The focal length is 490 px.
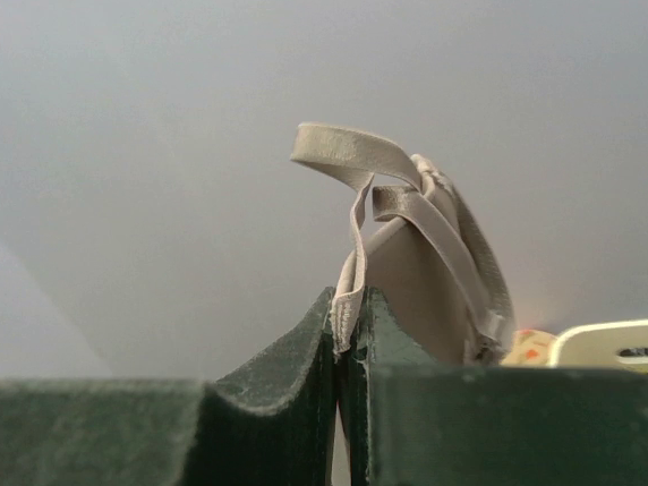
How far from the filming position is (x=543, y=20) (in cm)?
57.2

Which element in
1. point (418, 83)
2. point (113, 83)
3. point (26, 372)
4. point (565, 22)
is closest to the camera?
point (565, 22)

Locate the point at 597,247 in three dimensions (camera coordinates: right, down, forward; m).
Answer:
(0.422, 0.007, 0.715)

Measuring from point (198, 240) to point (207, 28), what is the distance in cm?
34.5

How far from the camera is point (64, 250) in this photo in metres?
0.93

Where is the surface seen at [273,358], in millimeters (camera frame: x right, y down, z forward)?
(-9, 21, 90)

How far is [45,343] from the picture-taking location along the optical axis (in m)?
0.96

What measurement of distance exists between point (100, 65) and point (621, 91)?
28.04 inches

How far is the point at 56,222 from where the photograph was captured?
895 mm

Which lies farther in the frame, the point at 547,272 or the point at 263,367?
the point at 547,272

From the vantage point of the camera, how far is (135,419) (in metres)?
0.03

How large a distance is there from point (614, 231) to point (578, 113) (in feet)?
0.65

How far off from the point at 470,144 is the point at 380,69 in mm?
163

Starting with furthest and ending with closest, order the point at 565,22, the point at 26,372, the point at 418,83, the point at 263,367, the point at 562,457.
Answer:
the point at 26,372
the point at 418,83
the point at 565,22
the point at 263,367
the point at 562,457

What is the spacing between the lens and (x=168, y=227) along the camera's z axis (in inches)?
33.69

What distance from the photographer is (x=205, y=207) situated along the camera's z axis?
821mm

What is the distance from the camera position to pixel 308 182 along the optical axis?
0.76 metres

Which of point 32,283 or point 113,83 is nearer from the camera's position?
point 113,83

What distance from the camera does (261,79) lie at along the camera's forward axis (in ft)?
2.26

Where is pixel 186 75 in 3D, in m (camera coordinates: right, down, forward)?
(-0.191, -0.235, 0.708)

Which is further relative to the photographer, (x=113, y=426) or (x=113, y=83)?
(x=113, y=83)

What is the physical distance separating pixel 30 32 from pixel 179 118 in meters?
0.23

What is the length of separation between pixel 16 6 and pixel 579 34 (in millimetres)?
743
